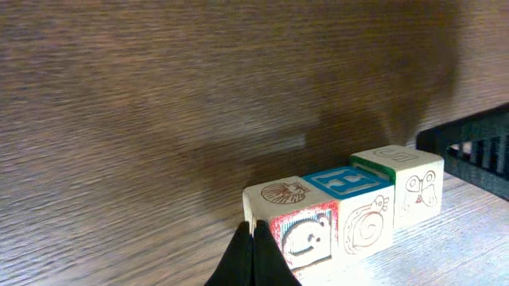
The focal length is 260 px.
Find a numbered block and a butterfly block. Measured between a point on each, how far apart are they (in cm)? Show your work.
Numbered block: at (363, 191), depth ≈ 10.6 cm
Butterfly block: at (410, 167), depth ≈ 11.4 cm
Offset in the image plane ≈ 2.6 cm
Depth offset = 11.4 - 10.6 = 0.8 cm
Distance = sqrt(offset in the image plane^2 + depth offset^2) = sqrt(2.6^2 + 0.8^2) = 2.7 cm
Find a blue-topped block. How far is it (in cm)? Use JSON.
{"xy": [343, 182], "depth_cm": 11.6}
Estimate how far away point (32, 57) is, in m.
0.09
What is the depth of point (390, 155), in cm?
12.8
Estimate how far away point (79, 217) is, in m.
0.10
